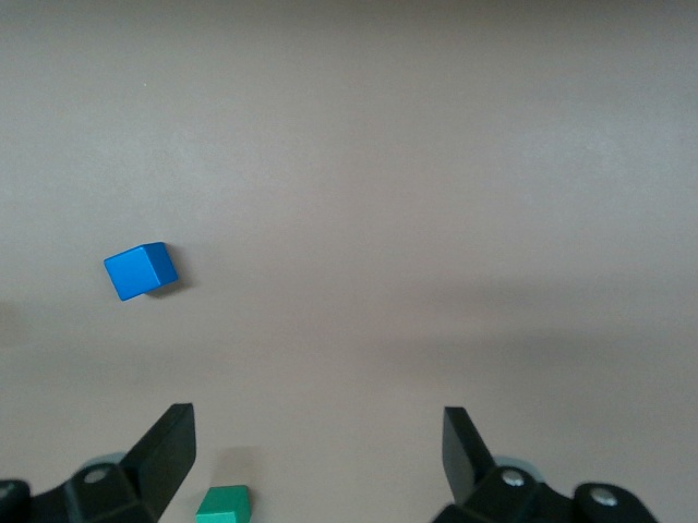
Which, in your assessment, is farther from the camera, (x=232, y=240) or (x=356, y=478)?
(x=356, y=478)

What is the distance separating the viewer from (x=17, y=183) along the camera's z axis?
49.8 cm

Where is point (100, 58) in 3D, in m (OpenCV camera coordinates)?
(-0.290, -0.237, 0.483)

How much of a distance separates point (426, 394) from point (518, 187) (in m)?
0.275

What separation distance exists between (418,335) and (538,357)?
0.500 ft

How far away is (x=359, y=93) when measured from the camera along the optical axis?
19.12 inches

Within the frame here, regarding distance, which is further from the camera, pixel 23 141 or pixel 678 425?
pixel 678 425

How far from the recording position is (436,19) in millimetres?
477

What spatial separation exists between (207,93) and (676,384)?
67.2 cm

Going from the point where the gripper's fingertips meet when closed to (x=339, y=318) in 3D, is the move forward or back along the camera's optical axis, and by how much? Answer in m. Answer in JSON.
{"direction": "forward", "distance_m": 0.351}

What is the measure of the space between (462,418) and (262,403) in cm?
43.8

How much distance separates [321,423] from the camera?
0.531 metres

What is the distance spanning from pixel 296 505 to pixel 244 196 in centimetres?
40.1

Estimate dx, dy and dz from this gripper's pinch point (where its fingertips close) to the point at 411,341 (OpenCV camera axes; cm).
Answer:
(8.4, 3.6, 35.4)

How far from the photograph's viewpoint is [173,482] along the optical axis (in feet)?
0.437

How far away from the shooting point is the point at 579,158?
493 millimetres

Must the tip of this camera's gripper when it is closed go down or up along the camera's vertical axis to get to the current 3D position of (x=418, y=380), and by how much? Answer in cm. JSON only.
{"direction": "down", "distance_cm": 8.7}

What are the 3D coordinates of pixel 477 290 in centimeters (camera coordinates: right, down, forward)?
(15.2, 3.3, 51.0)

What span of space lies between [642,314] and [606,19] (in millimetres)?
350

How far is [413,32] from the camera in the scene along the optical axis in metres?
0.478

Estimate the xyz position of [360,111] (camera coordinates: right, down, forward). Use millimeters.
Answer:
(10, -176, 488)

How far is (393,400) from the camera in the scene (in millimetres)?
527

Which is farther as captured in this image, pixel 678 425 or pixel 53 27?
pixel 678 425

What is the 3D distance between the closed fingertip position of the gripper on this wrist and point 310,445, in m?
0.411

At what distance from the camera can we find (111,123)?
49.0 centimetres
